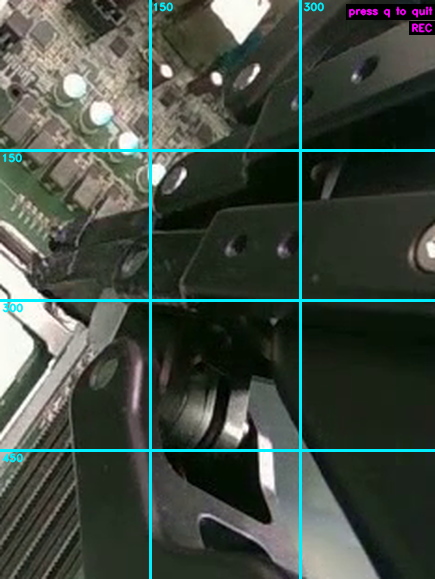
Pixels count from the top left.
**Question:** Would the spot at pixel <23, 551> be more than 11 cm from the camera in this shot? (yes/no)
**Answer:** yes

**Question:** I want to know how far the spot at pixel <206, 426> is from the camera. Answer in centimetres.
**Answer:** Close to 10.9 cm.

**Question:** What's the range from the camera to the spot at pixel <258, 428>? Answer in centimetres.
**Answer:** Somewhere near 11.0 cm.

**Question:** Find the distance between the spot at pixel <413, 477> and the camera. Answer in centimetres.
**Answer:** 6.5 cm from the camera.

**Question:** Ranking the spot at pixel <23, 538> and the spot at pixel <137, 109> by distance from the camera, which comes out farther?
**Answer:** My answer is the spot at pixel <137, 109>.

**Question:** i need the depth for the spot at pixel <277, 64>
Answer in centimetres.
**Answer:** 11.3 cm or so.

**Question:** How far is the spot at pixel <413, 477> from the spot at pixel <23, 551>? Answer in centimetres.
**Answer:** 19.2 cm

